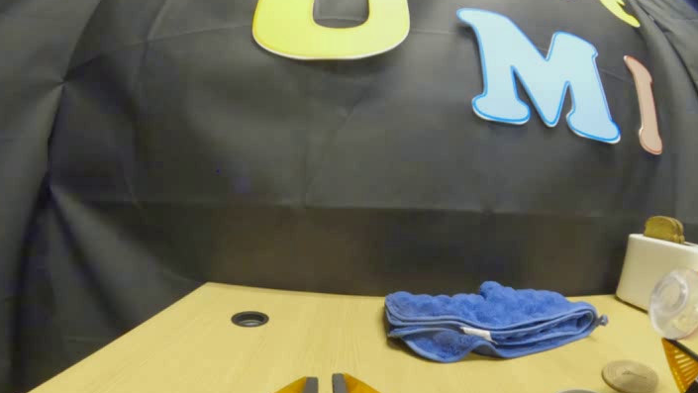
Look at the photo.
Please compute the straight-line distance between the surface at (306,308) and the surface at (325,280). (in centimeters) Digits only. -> 8.1
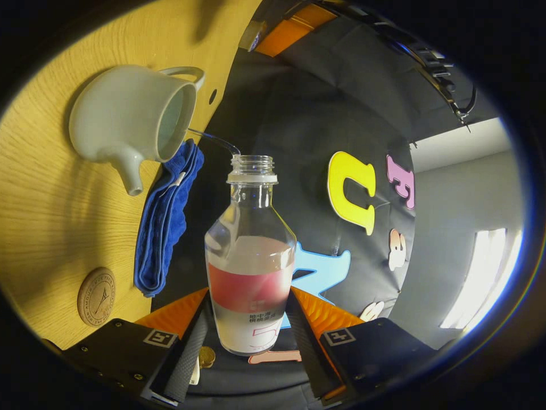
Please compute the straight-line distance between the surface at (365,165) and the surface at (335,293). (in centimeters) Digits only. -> 57.2
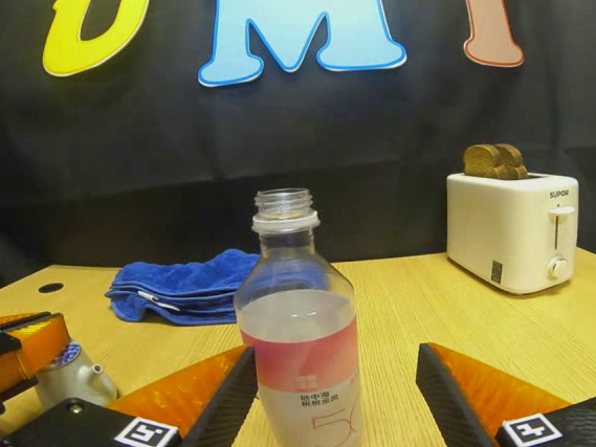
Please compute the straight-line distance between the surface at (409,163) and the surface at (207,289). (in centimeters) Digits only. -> 39.1
